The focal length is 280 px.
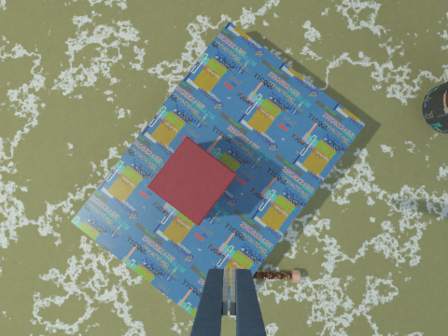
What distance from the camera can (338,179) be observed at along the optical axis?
0.984 ft

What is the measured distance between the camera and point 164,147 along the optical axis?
0.272 m

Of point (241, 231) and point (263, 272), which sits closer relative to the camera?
point (241, 231)

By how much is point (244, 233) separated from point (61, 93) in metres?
0.244

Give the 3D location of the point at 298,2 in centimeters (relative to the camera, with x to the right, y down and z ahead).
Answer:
(8.3, -18.2, 31.0)

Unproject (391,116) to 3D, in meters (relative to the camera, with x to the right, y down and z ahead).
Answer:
(0.182, -0.056, 0.301)

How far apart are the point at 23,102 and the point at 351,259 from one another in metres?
0.387

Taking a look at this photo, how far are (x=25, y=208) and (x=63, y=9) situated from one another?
21.8cm

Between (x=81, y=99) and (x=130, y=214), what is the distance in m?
0.141

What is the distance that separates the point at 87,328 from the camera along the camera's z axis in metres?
0.300

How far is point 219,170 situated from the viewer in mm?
220

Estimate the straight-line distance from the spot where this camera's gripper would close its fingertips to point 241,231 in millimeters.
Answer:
147

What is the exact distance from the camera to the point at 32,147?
0.310 m

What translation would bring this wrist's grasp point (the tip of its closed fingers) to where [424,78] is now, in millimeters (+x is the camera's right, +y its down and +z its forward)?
(217, -144, 181)

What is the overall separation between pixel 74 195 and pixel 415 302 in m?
0.377

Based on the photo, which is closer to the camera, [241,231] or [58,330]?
[241,231]

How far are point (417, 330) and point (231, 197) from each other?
0.798 ft

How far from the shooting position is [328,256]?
296 millimetres

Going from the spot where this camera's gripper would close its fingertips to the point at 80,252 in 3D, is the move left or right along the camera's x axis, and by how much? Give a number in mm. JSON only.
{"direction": "left", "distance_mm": 152}

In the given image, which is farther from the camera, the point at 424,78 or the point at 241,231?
the point at 424,78

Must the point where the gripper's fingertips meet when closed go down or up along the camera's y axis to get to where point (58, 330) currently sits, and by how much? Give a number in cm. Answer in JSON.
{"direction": "down", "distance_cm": 12.3}

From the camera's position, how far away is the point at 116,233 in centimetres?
27.0

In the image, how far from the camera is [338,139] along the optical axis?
0.268 m

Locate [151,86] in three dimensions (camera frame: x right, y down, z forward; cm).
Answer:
(-7.8, -8.8, 31.0)

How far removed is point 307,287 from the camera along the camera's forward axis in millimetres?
296
